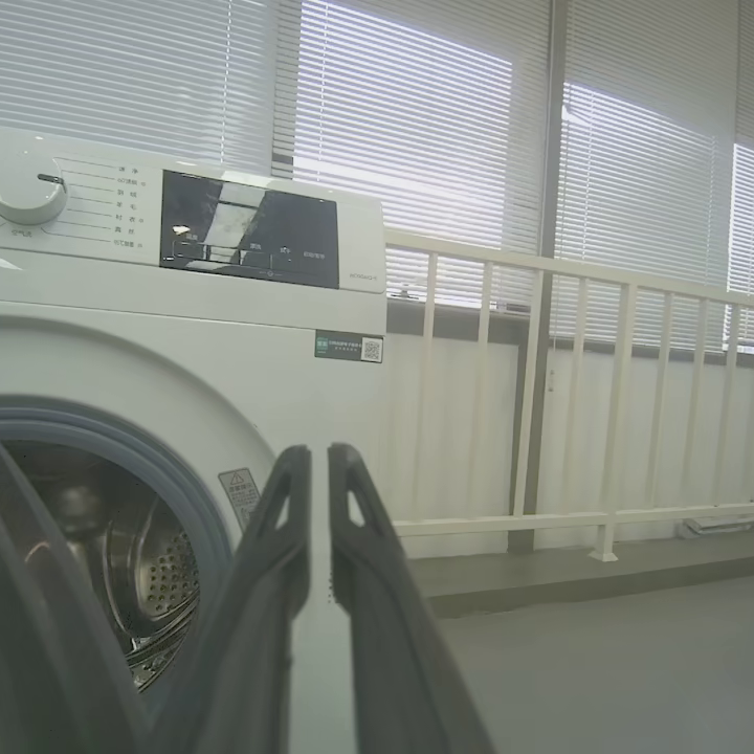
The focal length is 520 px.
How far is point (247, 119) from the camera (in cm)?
123.8
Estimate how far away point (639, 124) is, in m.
1.614
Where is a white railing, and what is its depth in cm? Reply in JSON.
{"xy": [746, 469], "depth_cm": 176.7}
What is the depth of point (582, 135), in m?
1.550
